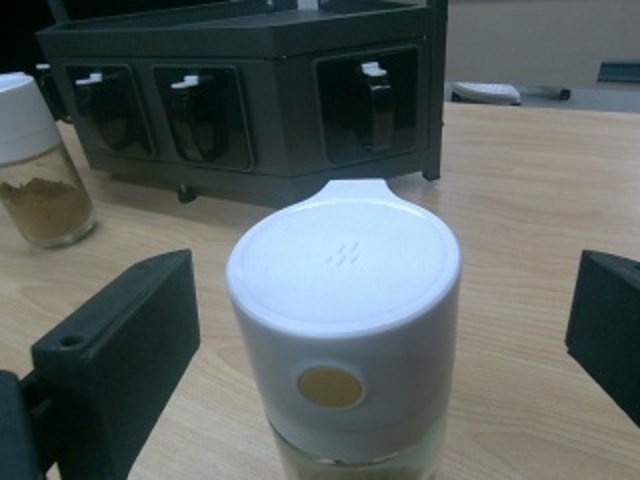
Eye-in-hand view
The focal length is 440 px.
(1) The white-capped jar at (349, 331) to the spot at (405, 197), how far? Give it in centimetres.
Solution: 32.6cm
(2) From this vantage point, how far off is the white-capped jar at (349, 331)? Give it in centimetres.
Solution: 9.3cm
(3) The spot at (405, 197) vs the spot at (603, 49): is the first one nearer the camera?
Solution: yes
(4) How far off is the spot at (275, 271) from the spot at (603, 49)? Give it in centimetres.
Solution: 165.9cm
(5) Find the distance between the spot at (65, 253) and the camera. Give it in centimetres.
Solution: 38.8cm
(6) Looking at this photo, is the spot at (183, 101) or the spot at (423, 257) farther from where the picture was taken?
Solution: the spot at (183, 101)
